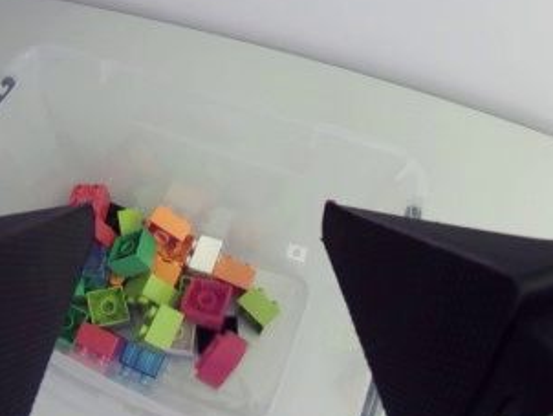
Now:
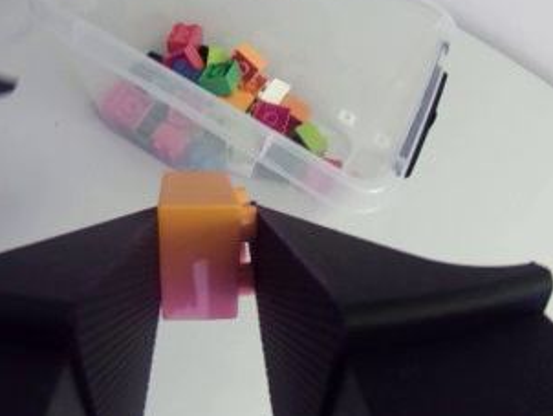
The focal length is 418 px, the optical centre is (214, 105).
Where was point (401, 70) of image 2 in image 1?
hidden
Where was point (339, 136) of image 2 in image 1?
[292, 281]
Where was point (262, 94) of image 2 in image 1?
[191, 260]
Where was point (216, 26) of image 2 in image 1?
[122, 181]
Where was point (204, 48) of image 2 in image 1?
[113, 211]
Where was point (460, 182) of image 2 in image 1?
hidden
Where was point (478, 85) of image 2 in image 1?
[440, 157]
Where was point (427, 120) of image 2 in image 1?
hidden
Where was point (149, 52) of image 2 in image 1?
hidden
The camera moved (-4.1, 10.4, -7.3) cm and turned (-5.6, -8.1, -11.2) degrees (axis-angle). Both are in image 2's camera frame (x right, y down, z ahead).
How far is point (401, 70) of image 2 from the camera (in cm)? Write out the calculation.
Same point in image 1: hidden, so can't triangulate
Depth ≈ 32.6 cm
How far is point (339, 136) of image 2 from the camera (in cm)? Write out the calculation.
Same point in image 1: (292, 281)
Lens distortion: too large to triangulate
Depth ≈ 41.9 cm
